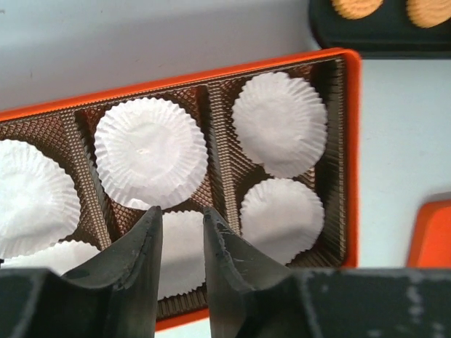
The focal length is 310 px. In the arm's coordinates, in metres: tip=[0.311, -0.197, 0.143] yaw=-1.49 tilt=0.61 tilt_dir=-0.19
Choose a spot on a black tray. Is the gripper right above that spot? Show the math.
Black tray: pixel (382, 35)
Going straight down, the gripper lands at: (156, 154)
Offset right in the image: about 0.208 m
Offset up in the image: about 0.100 m
Image right, in the arm's axes = (cos(yaw), sin(yaw)) = (cos(-1.49), sin(-1.49)) = (0.081, -0.997)
Image up, in the arm's axes = (-sin(yaw), cos(yaw)) = (0.997, 0.081)
Move = offset right * image right + offset up * image up = 0.208 * (0.081, -0.997) + 0.100 * (0.997, 0.081) = (0.117, -0.199) m
New position = tip + move = (0.311, -0.197) + (0.117, -0.199) = (0.428, -0.396) m
Length of the move = sqrt(0.117^2 + (-0.199)^2) = 0.231 m
Lined up (within 0.02 m)? 0.231 >= 0.02, so no
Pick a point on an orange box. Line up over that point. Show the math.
Orange box: pixel (345, 56)
Going straight down, the gripper lands at: (156, 154)
Offset right in the image: about 0.137 m
Offset up in the image: about 0.078 m
Image right, in the arm's axes = (cos(yaw), sin(yaw)) = (cos(-1.49), sin(-1.49)) = (0.081, -0.997)
Image up, in the arm's axes = (-sin(yaw), cos(yaw)) = (0.997, 0.081)
Move = offset right * image right + offset up * image up = 0.137 * (0.081, -0.997) + 0.078 * (0.997, 0.081) = (0.089, -0.130) m
New position = tip + move = (0.311, -0.197) + (0.089, -0.130) = (0.400, -0.327) m
Length of the move = sqrt(0.089^2 + (-0.130)^2) = 0.158 m
Lined up before moving (within 0.02 m)? 0.158 >= 0.02, so no
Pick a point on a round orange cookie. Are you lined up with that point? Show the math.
Round orange cookie: pixel (435, 16)
Going straight down, the gripper lands at: (156, 154)
Offset right in the image: about 0.247 m
Offset up in the image: about 0.114 m
Image right, in the arm's axes = (cos(yaw), sin(yaw)) = (cos(-1.49), sin(-1.49)) = (0.081, -0.997)
Image up, in the arm's axes = (-sin(yaw), cos(yaw)) = (0.997, 0.081)
Move = offset right * image right + offset up * image up = 0.247 * (0.081, -0.997) + 0.114 * (0.997, 0.081) = (0.134, -0.237) m
New position = tip + move = (0.311, -0.197) + (0.134, -0.237) = (0.445, -0.434) m
Length of the move = sqrt(0.134^2 + (-0.237)^2) = 0.272 m
Lined up (within 0.02 m)? 0.272 >= 0.02, so no
